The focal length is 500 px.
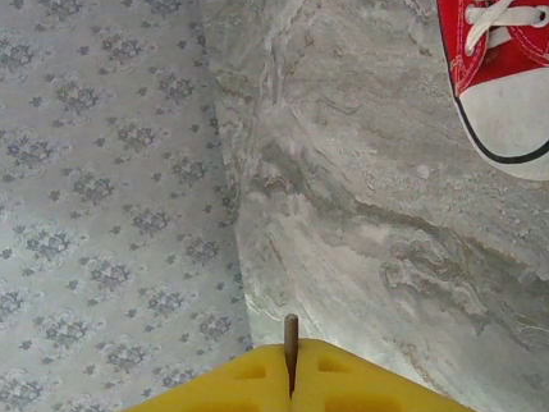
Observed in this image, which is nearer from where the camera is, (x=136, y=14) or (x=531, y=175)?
(x=531, y=175)

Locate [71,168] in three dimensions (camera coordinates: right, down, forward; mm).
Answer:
(-255, -48, 630)

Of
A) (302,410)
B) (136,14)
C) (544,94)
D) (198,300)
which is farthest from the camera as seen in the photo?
(198,300)

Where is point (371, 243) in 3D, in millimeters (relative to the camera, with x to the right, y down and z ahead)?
(82, 31, 422)

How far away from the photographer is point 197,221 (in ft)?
2.351

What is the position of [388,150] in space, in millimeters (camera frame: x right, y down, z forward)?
(87, -43, 377)

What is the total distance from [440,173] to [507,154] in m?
0.101

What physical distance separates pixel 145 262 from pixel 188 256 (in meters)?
0.061

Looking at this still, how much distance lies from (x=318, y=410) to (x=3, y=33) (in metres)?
0.646

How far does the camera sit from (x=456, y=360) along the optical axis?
364mm

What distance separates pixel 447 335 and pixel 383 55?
210mm

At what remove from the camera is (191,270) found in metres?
0.719

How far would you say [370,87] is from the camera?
14.92 inches

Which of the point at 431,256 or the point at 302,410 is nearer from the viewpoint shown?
the point at 302,410

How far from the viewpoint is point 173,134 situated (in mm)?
688

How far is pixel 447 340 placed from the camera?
1.205 feet

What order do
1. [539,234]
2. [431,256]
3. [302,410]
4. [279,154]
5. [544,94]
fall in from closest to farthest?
[302,410]
[544,94]
[539,234]
[431,256]
[279,154]

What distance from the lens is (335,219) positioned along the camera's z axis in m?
0.461

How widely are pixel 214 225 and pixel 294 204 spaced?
237 millimetres

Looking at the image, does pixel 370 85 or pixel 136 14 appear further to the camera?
pixel 136 14

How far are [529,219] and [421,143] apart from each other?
91 millimetres

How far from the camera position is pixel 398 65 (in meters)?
0.348

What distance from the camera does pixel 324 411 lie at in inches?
2.83
